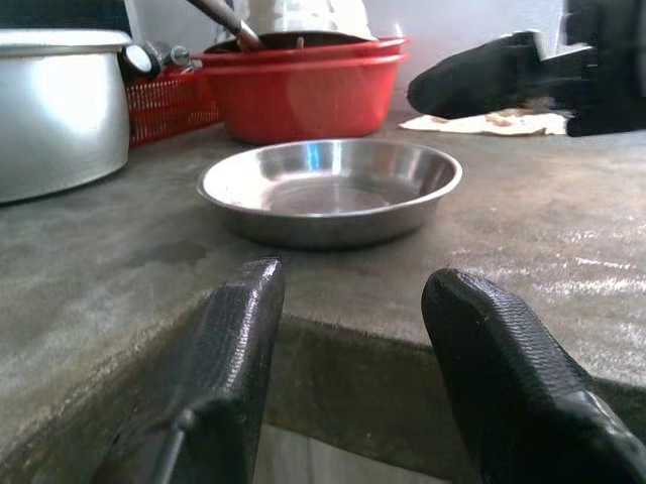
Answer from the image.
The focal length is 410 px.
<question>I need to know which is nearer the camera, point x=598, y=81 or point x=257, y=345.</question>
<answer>point x=257, y=345</answer>
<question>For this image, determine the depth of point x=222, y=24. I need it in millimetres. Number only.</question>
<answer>349</answer>
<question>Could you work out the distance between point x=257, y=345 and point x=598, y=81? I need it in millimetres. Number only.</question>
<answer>172</answer>
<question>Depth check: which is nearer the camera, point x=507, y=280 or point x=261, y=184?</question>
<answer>point x=507, y=280</answer>
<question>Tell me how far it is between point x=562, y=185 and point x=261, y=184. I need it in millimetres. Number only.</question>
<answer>233</answer>
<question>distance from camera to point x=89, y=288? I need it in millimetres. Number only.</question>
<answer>205</answer>
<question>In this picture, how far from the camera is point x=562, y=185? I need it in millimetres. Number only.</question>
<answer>319</answer>
